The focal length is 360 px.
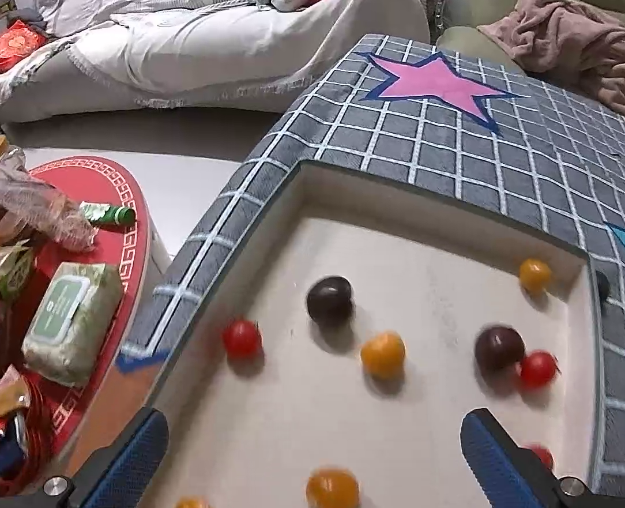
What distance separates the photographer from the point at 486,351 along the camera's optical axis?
16.0cm

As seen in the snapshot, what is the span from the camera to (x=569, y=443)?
134 mm

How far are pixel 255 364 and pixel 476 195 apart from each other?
0.700ft

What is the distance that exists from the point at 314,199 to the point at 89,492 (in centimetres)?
21.3

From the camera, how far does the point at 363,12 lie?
0.728 metres

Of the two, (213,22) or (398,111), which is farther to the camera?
(213,22)

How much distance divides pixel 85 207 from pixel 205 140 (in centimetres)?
76.0

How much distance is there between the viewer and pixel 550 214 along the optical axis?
0.254m

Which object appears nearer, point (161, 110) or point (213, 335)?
point (213, 335)

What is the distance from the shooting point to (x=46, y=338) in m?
0.326

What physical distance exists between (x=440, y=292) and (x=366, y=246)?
5.5 centimetres

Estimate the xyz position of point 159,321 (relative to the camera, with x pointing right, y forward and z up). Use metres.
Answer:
(-0.088, 0.188, -0.036)

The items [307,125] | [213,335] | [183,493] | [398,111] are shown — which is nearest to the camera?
[183,493]

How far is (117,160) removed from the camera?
1.245 metres

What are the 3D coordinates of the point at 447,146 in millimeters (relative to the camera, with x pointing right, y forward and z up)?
(124, 306, 103)

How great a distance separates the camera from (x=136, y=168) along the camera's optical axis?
1195mm

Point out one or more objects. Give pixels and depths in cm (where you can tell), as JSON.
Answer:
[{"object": "round red table", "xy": [102, 236], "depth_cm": 50.7}, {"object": "pink blanket", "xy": [598, 58]}, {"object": "white tray", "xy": [425, 214], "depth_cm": 22.0}, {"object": "white sofa", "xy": [207, 41], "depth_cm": 93.2}]

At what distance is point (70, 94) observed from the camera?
4.011ft
